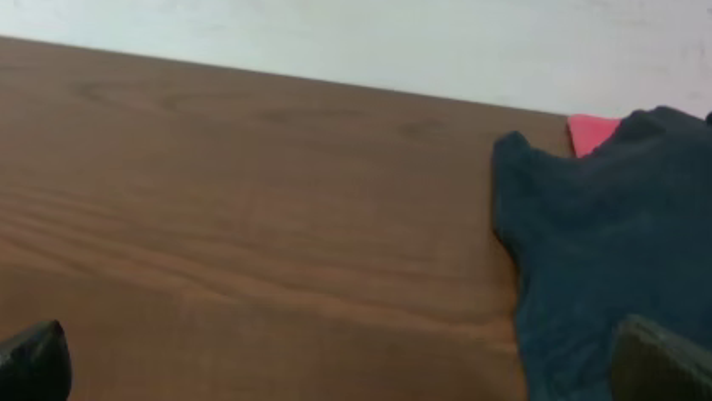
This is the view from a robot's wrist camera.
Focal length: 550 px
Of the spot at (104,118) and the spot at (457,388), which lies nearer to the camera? the spot at (457,388)
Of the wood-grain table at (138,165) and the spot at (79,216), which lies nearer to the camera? the spot at (79,216)
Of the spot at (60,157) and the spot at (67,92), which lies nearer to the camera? the spot at (60,157)
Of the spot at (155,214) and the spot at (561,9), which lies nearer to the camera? the spot at (155,214)
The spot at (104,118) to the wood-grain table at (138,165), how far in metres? 0.092 m
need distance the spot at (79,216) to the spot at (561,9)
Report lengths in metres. 0.476 m
